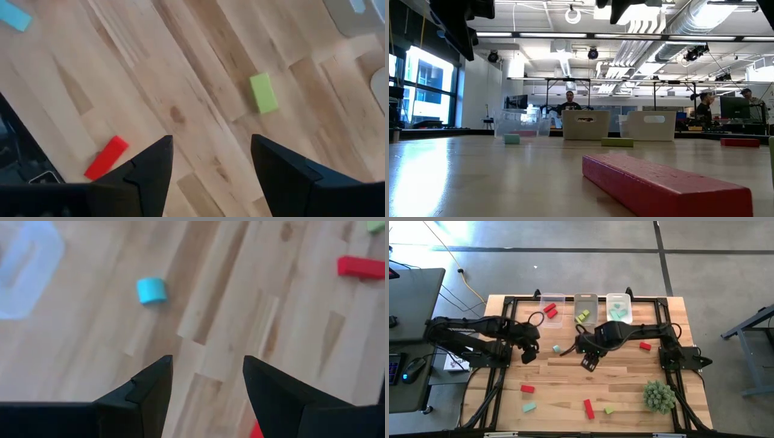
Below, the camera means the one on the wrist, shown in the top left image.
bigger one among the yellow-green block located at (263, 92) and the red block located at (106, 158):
The red block
